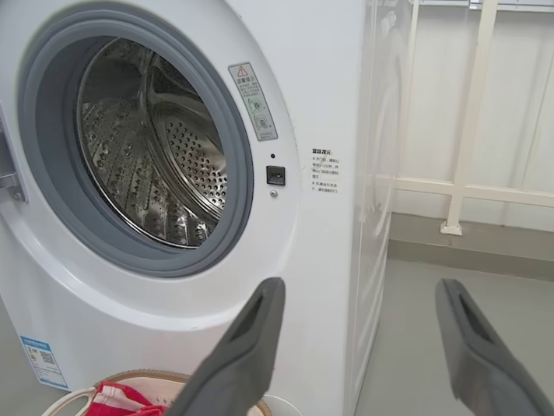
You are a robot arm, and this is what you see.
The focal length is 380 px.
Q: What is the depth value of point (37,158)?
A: About 57.6 centimeters.
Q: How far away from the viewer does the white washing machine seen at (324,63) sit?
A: About 36.7 centimeters.
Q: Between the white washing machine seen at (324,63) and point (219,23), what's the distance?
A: About 12.2 centimeters.
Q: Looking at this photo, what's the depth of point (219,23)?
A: About 40.9 centimeters.
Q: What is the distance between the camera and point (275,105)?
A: About 41.9 centimeters.
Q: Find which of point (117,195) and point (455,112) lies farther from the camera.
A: Point (455,112).
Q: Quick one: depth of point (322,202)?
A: About 41.6 centimeters.
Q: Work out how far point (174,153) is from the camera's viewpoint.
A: About 85.6 centimeters.
